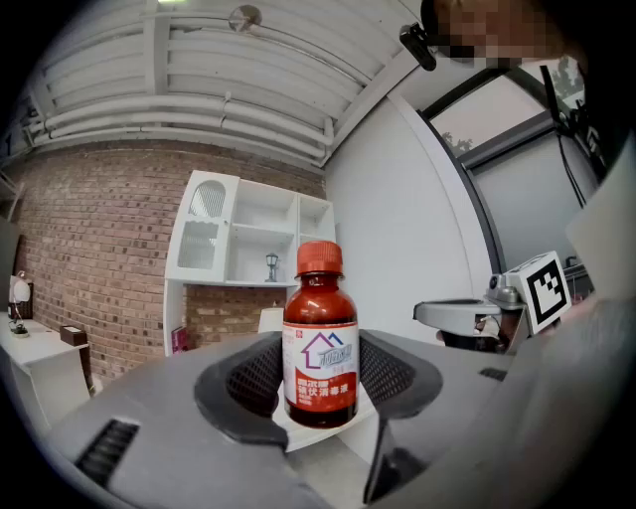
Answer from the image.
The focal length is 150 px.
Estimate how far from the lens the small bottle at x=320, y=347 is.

About 0.074m

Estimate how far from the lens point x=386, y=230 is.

About 0.939m

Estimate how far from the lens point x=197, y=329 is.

About 0.759m

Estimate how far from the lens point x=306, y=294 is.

About 0.094m

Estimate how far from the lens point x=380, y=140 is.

About 1.026m

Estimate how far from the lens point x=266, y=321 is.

About 0.778m

